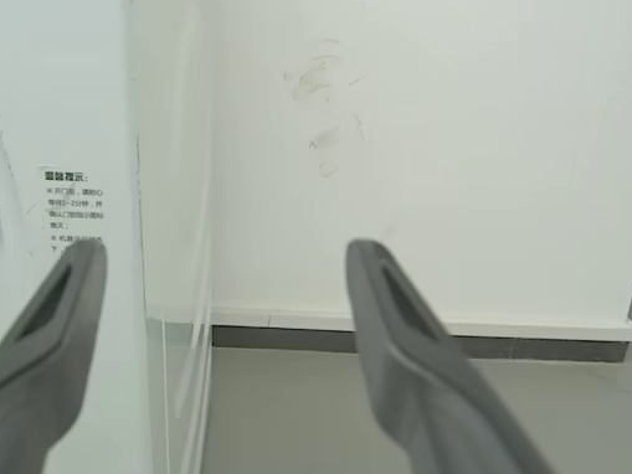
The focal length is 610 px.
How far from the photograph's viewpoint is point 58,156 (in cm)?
29.4

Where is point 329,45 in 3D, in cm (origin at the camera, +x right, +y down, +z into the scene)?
(1.7, -27.4, 88.0)

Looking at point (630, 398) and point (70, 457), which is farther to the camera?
point (630, 398)

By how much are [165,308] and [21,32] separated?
20.5cm

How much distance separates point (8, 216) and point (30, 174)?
0.045 meters

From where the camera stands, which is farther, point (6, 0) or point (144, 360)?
point (144, 360)

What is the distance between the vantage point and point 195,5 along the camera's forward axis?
20.09 inches

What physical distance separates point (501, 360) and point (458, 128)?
41.3 cm

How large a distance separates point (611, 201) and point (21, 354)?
1.047 meters

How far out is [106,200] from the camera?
0.306 meters

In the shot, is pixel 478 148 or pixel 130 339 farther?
pixel 478 148

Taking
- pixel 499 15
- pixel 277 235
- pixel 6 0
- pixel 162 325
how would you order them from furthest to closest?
1. pixel 277 235
2. pixel 499 15
3. pixel 162 325
4. pixel 6 0

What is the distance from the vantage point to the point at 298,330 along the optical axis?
1.062 m

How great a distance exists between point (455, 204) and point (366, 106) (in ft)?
0.686

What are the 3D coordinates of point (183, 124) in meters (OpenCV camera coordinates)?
(-0.105, -0.089, 0.472)

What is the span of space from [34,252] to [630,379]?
3.374 ft

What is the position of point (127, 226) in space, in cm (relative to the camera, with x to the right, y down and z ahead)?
(-9.9, -0.6, 31.3)

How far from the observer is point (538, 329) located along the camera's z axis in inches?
42.24

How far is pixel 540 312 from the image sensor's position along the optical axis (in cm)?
107.5

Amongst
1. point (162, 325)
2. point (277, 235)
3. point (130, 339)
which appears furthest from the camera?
point (277, 235)

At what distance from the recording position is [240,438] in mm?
867

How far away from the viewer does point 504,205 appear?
994mm

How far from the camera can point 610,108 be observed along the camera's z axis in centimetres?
94.6
